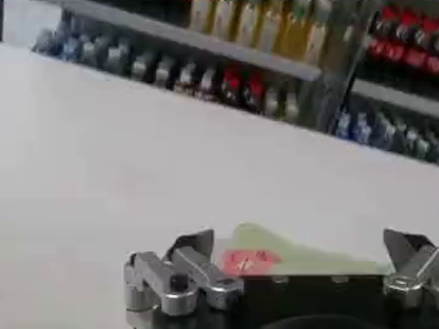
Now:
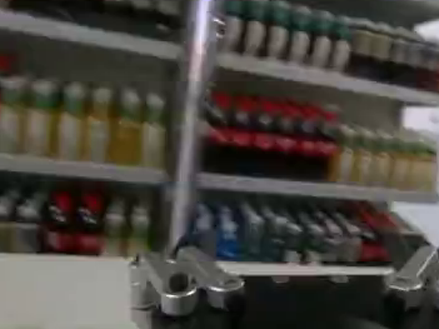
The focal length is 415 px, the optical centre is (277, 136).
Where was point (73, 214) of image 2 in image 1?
[239, 93]
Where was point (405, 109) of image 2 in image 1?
out of view
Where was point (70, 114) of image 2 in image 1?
[250, 4]
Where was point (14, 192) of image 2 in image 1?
[191, 64]
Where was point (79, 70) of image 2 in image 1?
out of view
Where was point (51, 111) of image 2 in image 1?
[236, 0]
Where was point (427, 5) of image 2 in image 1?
out of view
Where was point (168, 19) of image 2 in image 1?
out of view
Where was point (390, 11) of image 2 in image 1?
out of view
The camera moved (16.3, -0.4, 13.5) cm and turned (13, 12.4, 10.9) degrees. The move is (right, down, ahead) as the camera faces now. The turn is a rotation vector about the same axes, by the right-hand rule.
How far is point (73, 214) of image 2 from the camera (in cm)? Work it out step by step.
Same point in image 1: (239, 93)
Lens distortion: small
Corrected for the turn = (239, 93) rotated by (-13, -12.4, -10.9) degrees = (146, 205)
Shift in x = 146 - 73 = 73 px
Pixels from centre = 146 - 277 = -131 px
Depth = (focal length × move right - pixels from centre × move ahead) / shift = (415 × 16.3 - (-131) × 13.5) / 73 = (6764.5 - (-1768.5)) / 73 = 8533 / 73 = 116.9 cm
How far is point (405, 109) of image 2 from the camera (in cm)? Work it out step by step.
Same point in image 1: out of view, so can't triangulate
Depth ≈ 185.0 cm
